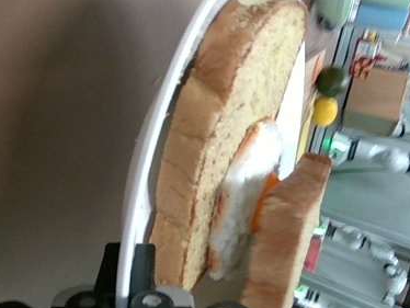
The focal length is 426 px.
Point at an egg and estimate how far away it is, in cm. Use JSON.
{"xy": [245, 191], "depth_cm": 19.0}
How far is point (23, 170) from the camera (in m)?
0.184
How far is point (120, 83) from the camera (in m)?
0.234
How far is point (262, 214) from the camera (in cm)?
19.2
